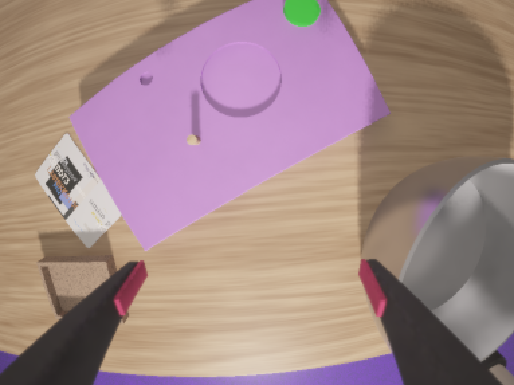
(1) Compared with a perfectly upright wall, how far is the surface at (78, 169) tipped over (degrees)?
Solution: 90
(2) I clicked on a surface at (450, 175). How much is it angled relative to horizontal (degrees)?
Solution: 88
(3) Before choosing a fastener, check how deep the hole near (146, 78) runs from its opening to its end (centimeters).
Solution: 0.4
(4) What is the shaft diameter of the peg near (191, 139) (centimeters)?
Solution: 0.6
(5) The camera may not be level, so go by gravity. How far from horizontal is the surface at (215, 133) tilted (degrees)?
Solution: 0
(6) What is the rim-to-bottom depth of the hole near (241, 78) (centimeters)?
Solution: 0.4
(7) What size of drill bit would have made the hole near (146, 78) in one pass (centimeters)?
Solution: 1.0
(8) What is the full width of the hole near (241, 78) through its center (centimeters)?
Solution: 5.4
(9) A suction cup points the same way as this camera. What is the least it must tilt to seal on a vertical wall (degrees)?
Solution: 80
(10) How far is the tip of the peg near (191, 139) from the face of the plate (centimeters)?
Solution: 1.8
